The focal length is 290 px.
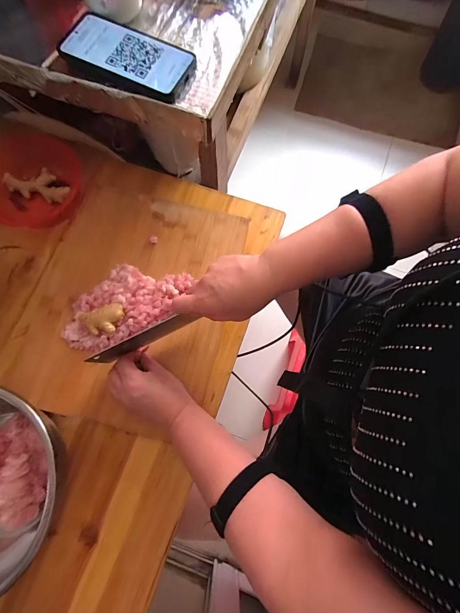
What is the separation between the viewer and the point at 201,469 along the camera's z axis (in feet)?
1.082

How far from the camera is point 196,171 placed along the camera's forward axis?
2.331 ft

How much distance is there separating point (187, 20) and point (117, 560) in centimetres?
77.1

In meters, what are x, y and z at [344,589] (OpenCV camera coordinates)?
(0.076, 0.188, 0.188)

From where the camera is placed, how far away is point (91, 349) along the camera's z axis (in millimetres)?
457

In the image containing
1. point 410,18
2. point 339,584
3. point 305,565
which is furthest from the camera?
point 410,18

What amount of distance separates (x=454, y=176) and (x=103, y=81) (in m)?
0.418

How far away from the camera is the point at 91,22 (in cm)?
40.4

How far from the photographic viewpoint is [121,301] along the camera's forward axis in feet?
1.503

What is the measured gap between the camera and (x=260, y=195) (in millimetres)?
1473

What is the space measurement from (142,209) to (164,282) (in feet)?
0.519

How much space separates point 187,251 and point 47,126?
0.390 metres

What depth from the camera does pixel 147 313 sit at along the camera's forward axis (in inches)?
17.88

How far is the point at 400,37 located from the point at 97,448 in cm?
234.5

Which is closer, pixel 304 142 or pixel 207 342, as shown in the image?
pixel 207 342

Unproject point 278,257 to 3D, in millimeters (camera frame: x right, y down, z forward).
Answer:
(53, -53, 326)

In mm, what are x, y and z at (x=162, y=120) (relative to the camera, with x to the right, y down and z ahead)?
(-90, -247, 404)

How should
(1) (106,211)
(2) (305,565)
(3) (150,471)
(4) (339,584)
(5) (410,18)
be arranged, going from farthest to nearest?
1. (5) (410,18)
2. (1) (106,211)
3. (3) (150,471)
4. (2) (305,565)
5. (4) (339,584)

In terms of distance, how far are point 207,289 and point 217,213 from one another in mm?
236

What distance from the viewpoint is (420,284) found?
211mm

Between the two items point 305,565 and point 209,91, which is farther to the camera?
point 209,91

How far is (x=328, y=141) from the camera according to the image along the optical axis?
51.88 inches

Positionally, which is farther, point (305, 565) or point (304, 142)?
point (304, 142)
